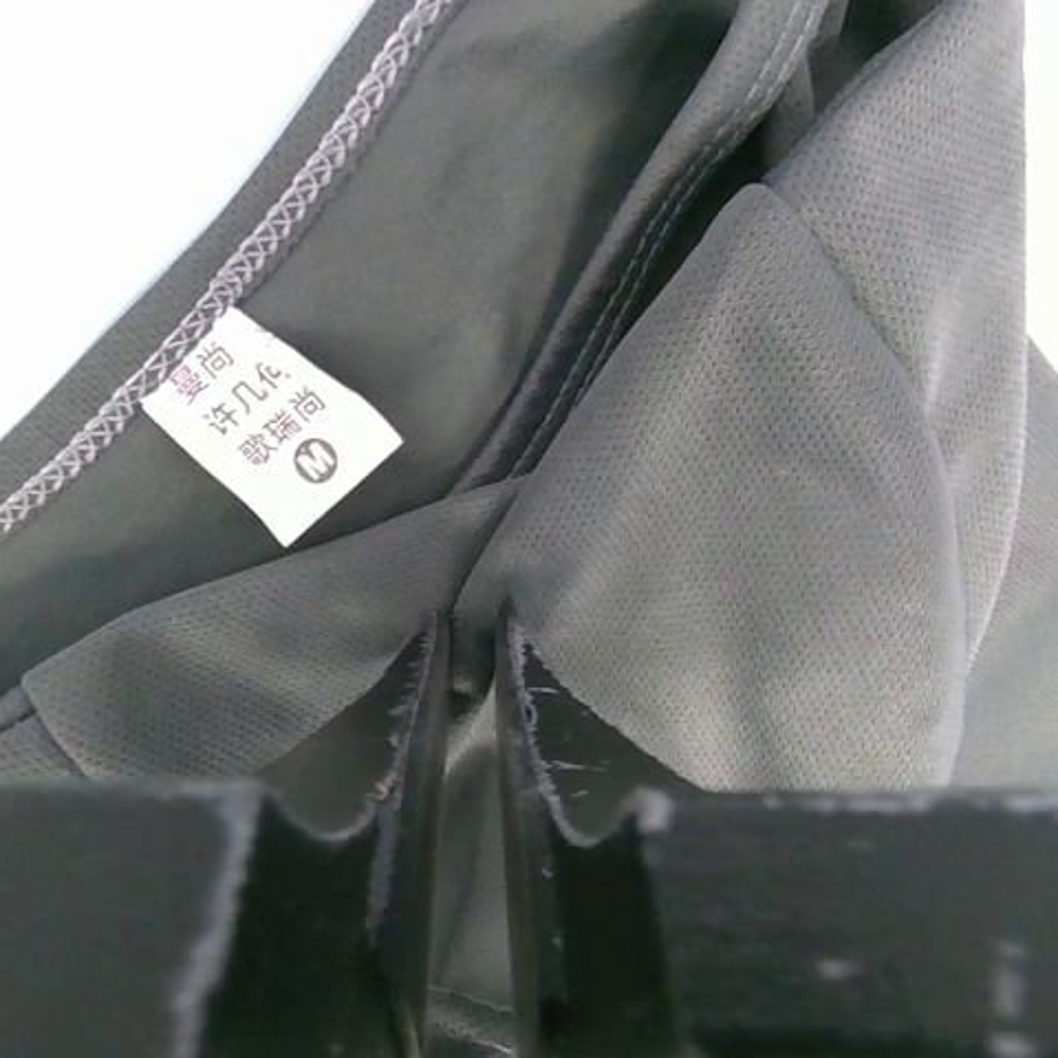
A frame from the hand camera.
### Which side edge, left or right, could the grey cloth at 759,444 reach with the shorter sideways trip?
Right.

### Nudging the grey cloth at 759,444 so it sits further from the image's vertical centre line means moving it which way, right or left?
Right.

